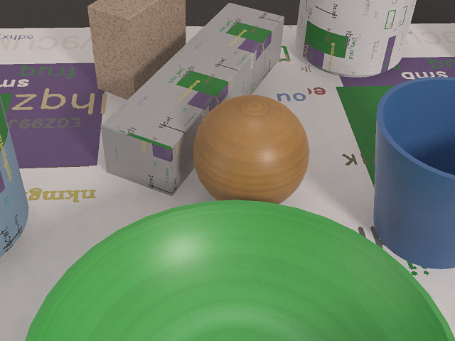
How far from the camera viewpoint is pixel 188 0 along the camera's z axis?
255.6 cm

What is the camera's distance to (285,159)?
0.324 metres

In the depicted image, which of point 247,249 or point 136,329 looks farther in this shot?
point 247,249

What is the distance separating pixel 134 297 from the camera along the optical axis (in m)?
0.295

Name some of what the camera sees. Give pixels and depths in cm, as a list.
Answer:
- ball [251, 150]: 31.9 cm

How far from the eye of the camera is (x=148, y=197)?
1.216ft

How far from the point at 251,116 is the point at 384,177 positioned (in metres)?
0.076

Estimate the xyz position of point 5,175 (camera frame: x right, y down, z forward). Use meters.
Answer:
(-0.112, 0.002, 0.309)

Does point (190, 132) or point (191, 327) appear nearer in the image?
point (191, 327)

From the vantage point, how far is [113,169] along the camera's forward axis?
1.246ft

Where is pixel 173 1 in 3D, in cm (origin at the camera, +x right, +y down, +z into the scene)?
(-3.8, -12.0, 43.7)

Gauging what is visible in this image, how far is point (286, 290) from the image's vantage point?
308 millimetres

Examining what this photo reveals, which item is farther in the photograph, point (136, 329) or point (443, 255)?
point (443, 255)

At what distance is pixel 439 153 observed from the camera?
36.3cm

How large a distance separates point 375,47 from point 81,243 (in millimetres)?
257

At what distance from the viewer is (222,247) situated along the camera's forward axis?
1.028 feet

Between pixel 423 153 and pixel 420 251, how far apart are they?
0.066 metres

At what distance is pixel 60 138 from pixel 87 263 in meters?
0.149
